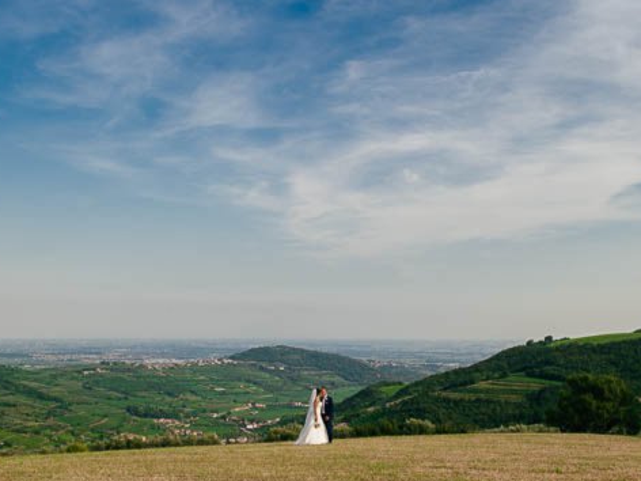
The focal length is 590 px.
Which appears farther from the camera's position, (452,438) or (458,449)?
(452,438)

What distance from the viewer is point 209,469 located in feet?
65.0

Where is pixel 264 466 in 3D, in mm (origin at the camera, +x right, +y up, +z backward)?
(-1895, -7538, -20272)

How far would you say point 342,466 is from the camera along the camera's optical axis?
19.8 m

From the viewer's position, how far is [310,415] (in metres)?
30.0

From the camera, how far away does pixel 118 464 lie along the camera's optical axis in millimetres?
21667

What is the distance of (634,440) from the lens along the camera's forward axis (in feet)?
113

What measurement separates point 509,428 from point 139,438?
2743 cm

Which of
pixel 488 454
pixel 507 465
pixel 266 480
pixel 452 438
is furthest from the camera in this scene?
pixel 452 438

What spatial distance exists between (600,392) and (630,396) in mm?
3187

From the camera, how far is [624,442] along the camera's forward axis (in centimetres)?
3300

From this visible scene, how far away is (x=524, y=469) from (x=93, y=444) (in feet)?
80.8

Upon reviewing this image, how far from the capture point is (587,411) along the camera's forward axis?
52169 millimetres

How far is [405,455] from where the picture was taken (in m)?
23.3

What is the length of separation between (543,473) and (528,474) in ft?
2.19

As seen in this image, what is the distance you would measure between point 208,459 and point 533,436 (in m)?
20.9

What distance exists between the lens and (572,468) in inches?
780

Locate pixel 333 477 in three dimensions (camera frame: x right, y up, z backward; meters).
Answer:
(0.36, -6.82, -17.52)

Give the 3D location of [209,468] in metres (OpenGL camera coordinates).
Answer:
(-3.70, -7.55, -20.18)

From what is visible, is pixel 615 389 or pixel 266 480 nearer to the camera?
pixel 266 480

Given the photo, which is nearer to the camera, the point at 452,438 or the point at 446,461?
the point at 446,461

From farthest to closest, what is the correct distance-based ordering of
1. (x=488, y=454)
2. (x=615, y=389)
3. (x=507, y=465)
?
1. (x=615, y=389)
2. (x=488, y=454)
3. (x=507, y=465)

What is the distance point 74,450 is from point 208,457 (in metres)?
12.7
